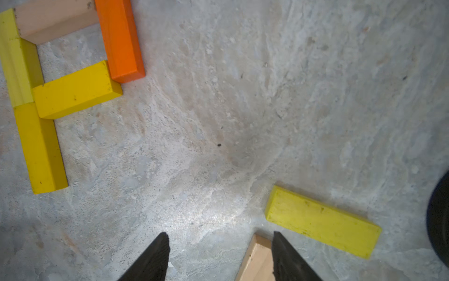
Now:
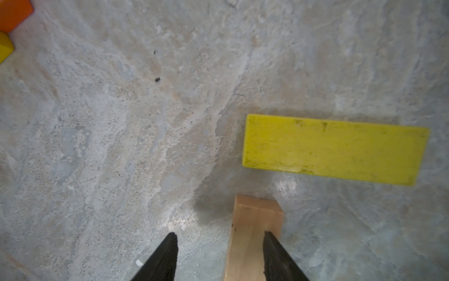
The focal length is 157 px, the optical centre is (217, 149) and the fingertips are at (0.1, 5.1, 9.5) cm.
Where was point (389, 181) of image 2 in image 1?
[354, 253]
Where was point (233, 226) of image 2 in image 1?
[250, 256]
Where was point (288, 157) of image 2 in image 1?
[296, 222]
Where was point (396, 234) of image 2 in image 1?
out of view
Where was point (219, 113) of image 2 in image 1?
[255, 178]
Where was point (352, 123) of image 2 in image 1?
[338, 212]
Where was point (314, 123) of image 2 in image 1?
[316, 206]
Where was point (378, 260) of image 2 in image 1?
out of view
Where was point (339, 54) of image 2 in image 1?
[339, 165]
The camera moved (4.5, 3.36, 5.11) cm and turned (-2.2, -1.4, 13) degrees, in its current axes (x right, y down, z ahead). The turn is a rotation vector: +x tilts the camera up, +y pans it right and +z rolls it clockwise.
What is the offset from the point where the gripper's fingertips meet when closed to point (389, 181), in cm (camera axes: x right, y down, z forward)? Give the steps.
In image 1: (354, 253)
Lens distortion: small, but non-square pixels can throw off triangulation
Depth by eye: about 8.5 cm
Right of the camera = (x - centre x) * depth / focal length = (389 - 217) * 8.5 / 157 = 9.3 cm
Down from the camera = (y - centre y) * depth / focal length = (181 - 149) * 8.5 / 157 = 1.7 cm
Offset = (right, down, depth) - fingertips = (9.3, 1.7, 8.5) - (0.1, 5.1, 9.5) = (9.2, -3.4, -1.0) cm
Is that point where the fingertips would close? no
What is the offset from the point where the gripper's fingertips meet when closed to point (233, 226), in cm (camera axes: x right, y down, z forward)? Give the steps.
In image 1: (250, 256)
Lens distortion: small
With the camera's turn undone = (250, 256) rotated by (2.2, 1.4, -13) degrees = (275, 238)
Parallax in x = 275 - 233 = 42 px
Pixels from centre = 275 - 217 = 58 px
Depth = (focal length * move right - pixels from centre * move ahead) / parallax = (157 * 4.5 - 58 * 5.11) / 42 = (706.5 - 296.38) / 42 = 410.12 / 42 = 9.8 cm
Right of the camera: about 1.0 cm
Down from the camera: about 4.5 cm
Offset = (right, down, depth) - fingertips = (1.0, 4.5, 9.8) - (0.1, 5.1, 9.5) = (0.9, -0.6, 0.3) cm
Is that point where the fingertips would close? yes
